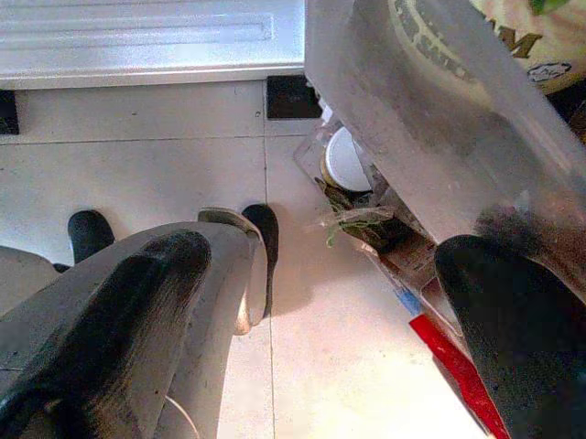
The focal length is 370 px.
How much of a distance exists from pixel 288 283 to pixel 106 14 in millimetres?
477

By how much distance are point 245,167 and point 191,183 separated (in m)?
0.10

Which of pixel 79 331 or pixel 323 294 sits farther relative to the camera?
pixel 323 294

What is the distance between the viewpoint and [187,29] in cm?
48.6

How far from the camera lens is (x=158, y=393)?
75 millimetres

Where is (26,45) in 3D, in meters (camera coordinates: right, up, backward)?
(-0.350, 0.227, -0.483)

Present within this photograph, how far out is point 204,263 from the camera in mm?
103

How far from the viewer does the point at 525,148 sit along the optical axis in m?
0.07

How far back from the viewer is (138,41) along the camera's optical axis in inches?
19.21

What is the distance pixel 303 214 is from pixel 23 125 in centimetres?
48.7

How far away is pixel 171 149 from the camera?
2.013 feet

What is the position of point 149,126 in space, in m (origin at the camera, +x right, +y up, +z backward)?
(-0.237, 0.151, -0.609)

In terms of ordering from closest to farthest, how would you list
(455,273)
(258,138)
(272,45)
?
(455,273) → (272,45) → (258,138)

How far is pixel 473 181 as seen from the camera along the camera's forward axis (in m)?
0.09

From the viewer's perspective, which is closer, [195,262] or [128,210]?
[195,262]

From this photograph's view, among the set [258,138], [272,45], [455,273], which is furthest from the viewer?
[258,138]

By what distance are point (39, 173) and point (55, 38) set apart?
0.23 meters

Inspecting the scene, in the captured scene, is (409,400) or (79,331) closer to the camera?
(79,331)

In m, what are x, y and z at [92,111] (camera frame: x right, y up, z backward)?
(-0.329, 0.176, -0.604)

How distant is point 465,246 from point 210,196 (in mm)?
570

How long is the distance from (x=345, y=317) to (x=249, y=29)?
481 mm

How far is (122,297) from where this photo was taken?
6.7 centimetres

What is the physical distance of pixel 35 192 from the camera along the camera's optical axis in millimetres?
610
